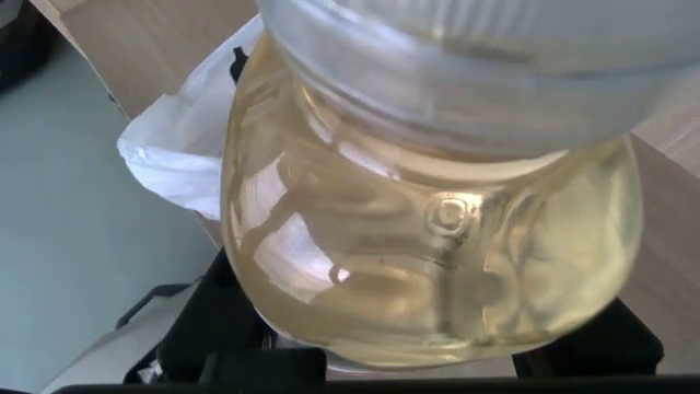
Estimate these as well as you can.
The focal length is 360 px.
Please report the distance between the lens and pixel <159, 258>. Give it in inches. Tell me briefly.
Pixel <159, 258> is at a depth of 46 in.
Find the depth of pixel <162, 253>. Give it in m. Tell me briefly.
The z-distance from the camera to pixel <162, 253> is 1.17 m.
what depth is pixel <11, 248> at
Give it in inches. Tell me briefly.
The distance between the lens and pixel <11, 248> is 47 in.
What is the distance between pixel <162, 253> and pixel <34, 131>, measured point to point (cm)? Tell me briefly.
Pixel <162, 253> and pixel <34, 131> are 79 cm apart.
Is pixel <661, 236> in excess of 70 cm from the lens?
No
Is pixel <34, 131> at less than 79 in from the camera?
Yes
